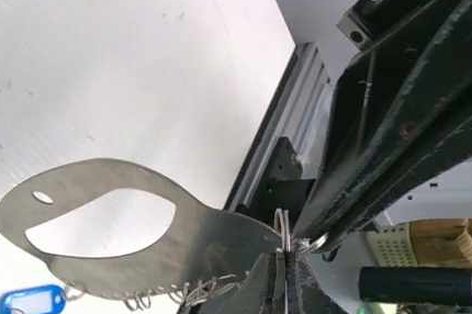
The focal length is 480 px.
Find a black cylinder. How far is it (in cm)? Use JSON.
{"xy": [441, 287], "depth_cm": 85.3}
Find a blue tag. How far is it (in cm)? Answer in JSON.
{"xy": [31, 304], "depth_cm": 32.3}
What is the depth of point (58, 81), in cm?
35.2
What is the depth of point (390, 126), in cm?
17.2
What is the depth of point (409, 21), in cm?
17.8
